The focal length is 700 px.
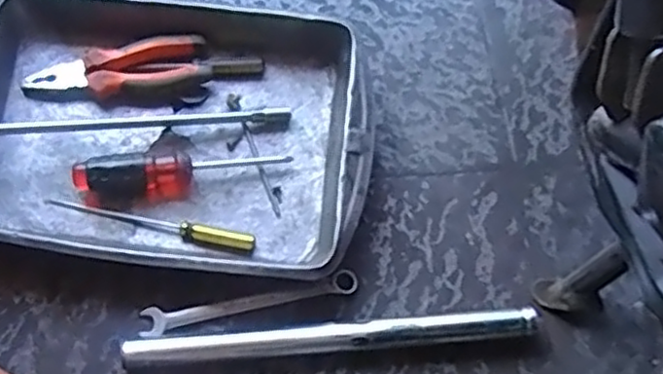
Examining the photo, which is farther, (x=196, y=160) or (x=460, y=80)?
(x=460, y=80)

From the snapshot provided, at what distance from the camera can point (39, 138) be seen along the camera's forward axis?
0.61 meters

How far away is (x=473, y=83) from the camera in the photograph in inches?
27.17

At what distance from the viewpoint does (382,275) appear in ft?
2.01

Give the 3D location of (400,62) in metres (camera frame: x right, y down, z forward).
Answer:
(0.060, -0.117, 0.691)

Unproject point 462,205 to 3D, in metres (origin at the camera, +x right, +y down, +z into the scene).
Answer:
(0.110, 0.018, 0.644)

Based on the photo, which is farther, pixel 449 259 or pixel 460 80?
pixel 460 80

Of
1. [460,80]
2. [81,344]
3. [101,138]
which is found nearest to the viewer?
[81,344]

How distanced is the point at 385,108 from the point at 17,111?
34.4cm

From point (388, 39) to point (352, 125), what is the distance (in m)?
0.13

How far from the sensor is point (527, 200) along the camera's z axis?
652 mm

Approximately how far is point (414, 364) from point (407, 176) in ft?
0.54

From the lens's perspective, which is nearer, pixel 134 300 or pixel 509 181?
pixel 134 300

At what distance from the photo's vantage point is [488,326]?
59.0 cm

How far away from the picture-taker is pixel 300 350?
568mm

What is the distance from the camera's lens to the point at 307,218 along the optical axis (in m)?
0.62

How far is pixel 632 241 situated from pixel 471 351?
232 millimetres

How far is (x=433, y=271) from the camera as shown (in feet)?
2.03

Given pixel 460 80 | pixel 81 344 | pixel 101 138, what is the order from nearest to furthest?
pixel 81 344 < pixel 101 138 < pixel 460 80

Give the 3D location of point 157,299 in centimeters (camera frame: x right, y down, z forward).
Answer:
(-14.8, 9.6, 57.6)

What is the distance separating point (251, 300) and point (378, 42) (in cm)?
28.1

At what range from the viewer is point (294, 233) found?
2.019 feet

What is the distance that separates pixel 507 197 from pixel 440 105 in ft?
0.34
